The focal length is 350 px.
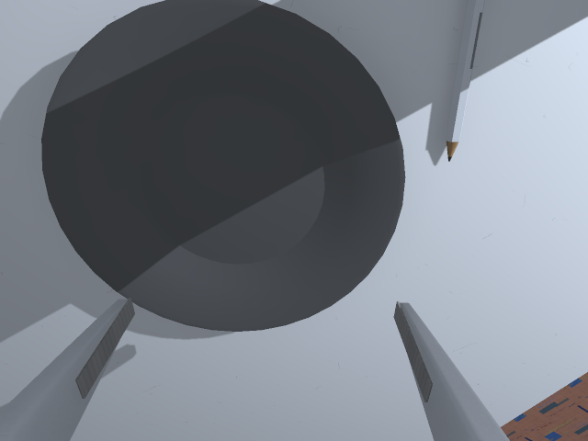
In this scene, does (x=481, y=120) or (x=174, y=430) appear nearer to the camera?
(x=481, y=120)

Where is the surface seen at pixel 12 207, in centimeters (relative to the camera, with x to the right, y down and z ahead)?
(-15.6, -0.7, 19.3)

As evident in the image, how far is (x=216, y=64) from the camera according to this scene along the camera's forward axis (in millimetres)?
154

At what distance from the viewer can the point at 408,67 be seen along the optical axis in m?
0.17

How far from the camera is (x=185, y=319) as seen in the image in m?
0.21

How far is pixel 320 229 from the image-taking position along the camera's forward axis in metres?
0.20

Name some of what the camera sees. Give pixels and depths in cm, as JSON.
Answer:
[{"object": "plate", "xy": [223, 163], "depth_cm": 18.2}]

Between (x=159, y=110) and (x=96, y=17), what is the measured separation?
4.5 centimetres

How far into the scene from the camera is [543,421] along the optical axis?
1.88 meters

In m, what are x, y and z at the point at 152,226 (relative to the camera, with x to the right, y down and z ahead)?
(-0.080, 0.003, 0.196)

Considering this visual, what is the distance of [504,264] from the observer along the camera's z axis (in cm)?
22.3

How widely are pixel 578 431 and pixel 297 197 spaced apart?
263.5cm

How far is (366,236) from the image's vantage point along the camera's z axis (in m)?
0.19

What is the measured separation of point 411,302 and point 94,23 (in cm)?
23.5

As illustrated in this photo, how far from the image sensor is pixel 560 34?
6.39 inches

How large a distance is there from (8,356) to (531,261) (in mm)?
362

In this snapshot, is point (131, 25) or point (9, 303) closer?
point (131, 25)

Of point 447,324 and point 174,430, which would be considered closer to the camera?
point 447,324
